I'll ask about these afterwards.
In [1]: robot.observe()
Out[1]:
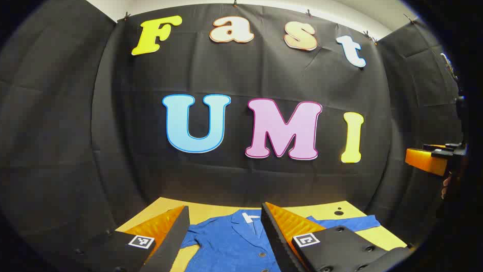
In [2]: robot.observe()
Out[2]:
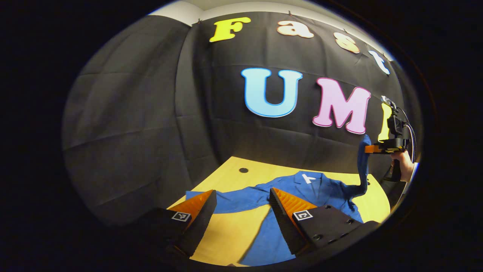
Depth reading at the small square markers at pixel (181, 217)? ~67 millimeters
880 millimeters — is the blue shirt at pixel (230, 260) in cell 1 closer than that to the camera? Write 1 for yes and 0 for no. 1
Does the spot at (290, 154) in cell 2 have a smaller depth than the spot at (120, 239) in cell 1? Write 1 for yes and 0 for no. 0
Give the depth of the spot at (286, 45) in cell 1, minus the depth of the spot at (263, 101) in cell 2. 100 millimeters
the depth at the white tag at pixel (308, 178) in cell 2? ~580 millimeters
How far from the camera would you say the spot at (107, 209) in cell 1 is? ~651 millimeters
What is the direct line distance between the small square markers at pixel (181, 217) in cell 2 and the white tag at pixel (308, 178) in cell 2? ~694 millimeters
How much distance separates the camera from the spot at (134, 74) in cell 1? ~718 millimeters
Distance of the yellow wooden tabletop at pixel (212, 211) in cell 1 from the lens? ~753 millimeters
